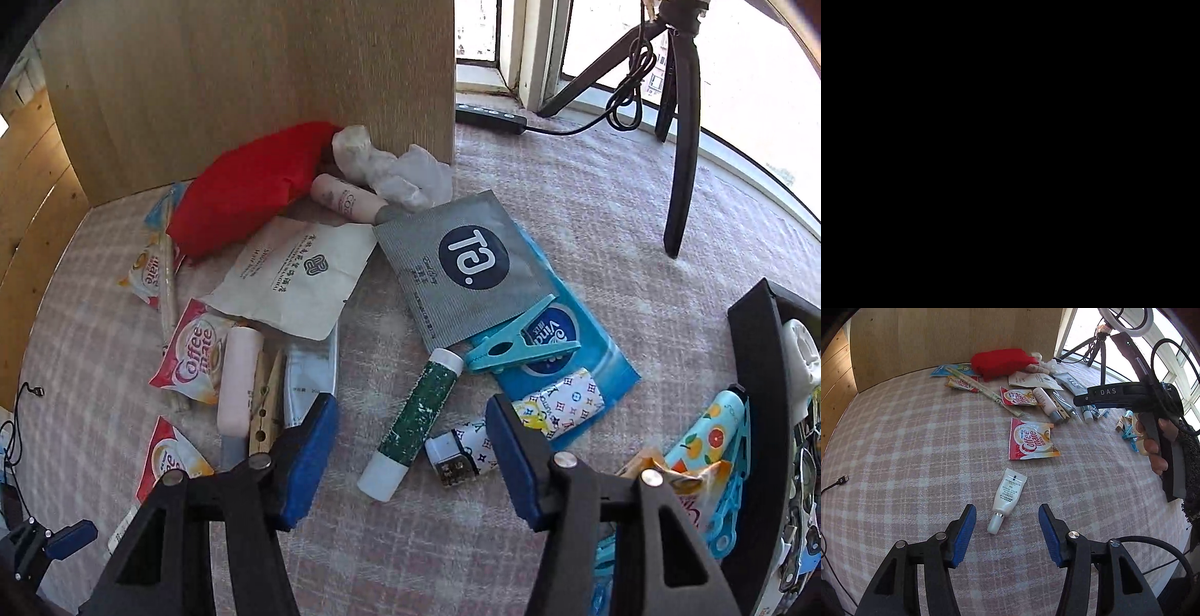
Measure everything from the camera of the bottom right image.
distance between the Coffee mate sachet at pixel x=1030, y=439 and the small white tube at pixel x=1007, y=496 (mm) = 80
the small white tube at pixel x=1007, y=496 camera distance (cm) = 13.9
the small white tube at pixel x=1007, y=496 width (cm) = 2.0
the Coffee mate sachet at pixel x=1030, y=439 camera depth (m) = 0.178
